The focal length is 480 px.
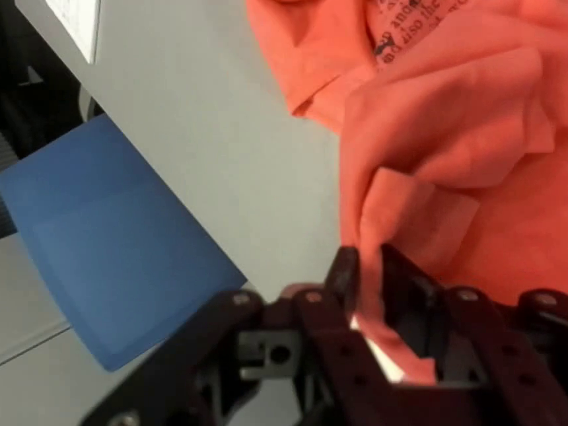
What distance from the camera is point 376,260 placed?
0.180 metres

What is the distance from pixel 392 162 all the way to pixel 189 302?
28.11 inches

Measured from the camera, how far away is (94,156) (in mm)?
933

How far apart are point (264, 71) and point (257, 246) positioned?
8.60 inches

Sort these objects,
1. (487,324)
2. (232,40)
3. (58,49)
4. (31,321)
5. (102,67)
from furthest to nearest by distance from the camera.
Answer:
(31,321) → (58,49) → (102,67) → (232,40) → (487,324)

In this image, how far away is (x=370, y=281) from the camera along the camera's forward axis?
0.181 metres

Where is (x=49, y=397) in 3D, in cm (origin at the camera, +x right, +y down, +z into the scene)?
(-41.7, 32.8, 85.3)

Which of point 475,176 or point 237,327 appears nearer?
point 237,327

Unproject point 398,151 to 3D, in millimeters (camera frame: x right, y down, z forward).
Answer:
(43, -23, 182)

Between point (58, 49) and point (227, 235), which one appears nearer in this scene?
point (227, 235)

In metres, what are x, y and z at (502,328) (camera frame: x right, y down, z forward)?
(0.048, 0.025, 0.107)

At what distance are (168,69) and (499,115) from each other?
478mm

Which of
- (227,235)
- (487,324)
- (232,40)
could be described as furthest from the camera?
(227,235)

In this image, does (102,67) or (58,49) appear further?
(58,49)

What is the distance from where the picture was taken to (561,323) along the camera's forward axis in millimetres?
116

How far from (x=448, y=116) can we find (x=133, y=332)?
0.734 m

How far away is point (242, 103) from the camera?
50.2 centimetres

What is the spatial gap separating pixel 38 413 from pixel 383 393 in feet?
3.037

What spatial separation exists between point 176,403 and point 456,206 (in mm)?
141

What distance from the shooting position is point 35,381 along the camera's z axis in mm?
868

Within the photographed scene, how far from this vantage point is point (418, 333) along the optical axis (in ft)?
0.488

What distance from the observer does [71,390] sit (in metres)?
0.867

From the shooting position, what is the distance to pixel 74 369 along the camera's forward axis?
2.931ft
